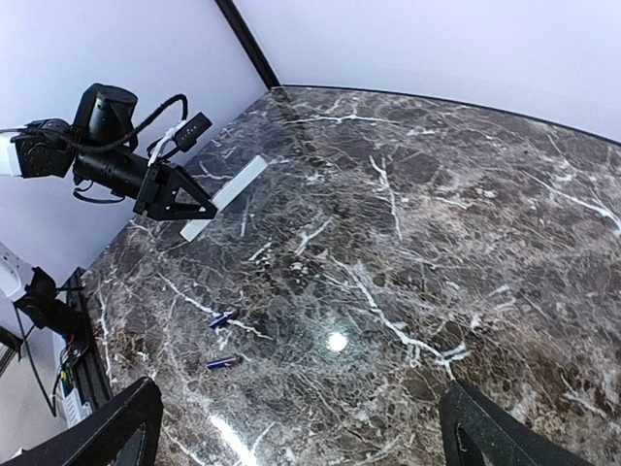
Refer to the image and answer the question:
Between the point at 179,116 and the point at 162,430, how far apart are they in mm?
685

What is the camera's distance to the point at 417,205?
0.394m

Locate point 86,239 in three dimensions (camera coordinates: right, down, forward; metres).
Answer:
(-0.521, 0.013, 0.694)

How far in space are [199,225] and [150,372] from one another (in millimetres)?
221

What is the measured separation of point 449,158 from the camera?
41.7 centimetres

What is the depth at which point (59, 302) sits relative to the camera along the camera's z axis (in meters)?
0.514

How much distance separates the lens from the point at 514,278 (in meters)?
0.284

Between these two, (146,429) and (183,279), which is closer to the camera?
(146,429)

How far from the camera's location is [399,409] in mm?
261

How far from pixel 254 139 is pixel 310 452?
593 mm

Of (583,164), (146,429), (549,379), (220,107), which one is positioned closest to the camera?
(146,429)

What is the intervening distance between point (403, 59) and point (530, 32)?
246 mm

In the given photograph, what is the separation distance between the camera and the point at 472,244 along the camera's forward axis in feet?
1.079

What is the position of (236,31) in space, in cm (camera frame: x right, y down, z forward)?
(-17.2, -53.3, 75.6)

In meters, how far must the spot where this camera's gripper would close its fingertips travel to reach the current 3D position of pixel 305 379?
0.245

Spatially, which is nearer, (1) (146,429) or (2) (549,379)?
(1) (146,429)

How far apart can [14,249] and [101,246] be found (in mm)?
230

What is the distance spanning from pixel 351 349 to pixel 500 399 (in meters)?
0.154

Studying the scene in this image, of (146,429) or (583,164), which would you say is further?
(583,164)

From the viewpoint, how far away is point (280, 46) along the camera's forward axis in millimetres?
737

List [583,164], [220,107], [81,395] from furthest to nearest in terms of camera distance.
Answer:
1. [220,107]
2. [81,395]
3. [583,164]

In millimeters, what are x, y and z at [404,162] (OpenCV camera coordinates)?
(146, -101, 450)

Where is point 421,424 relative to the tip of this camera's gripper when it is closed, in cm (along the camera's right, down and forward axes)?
(10.4, 11.4, 15.0)

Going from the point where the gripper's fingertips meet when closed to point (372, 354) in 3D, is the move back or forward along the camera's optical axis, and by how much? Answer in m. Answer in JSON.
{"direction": "forward", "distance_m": 0.212}

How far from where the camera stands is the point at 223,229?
0.532 meters

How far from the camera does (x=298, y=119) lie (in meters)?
0.658

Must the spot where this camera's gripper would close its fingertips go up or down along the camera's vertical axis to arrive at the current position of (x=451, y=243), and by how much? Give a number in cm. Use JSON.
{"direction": "up", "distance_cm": 4.2}
